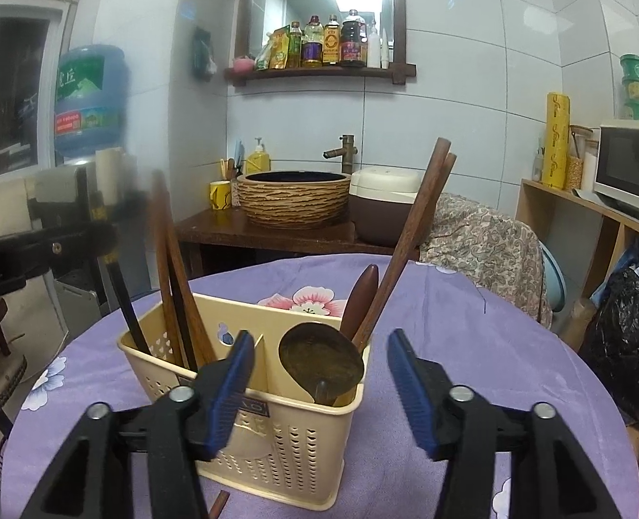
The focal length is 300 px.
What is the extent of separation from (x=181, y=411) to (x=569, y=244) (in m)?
1.311

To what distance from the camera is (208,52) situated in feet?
2.748

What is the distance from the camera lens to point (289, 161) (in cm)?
119.1

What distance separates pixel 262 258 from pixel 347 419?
115.0 centimetres

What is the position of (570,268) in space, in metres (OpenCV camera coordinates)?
(0.965, 0.034, 0.856)

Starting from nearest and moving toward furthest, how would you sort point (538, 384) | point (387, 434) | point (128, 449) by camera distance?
point (128, 449) < point (387, 434) < point (538, 384)

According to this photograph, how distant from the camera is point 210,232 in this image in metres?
0.857

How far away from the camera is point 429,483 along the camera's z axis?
0.639 feet

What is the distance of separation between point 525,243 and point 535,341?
17.04 inches

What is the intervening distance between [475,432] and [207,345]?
0.623ft

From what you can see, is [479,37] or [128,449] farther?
[479,37]

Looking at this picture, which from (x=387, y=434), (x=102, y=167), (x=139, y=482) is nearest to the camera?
(x=139, y=482)

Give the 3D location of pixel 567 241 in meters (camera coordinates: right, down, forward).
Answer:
(0.987, -0.072, 0.892)

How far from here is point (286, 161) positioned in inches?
46.95

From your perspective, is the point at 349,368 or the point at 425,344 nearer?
the point at 349,368

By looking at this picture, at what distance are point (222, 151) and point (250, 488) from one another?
1240 millimetres

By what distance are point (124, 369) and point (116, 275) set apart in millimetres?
247

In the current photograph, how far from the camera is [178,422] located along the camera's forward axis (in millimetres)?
64

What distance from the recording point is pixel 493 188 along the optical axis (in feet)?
3.473

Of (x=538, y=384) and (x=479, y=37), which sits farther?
(x=479, y=37)

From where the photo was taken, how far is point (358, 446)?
0.787 feet

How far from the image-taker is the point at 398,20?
0.862 m

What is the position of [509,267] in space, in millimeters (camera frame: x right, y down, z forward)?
(516, 22, 700)
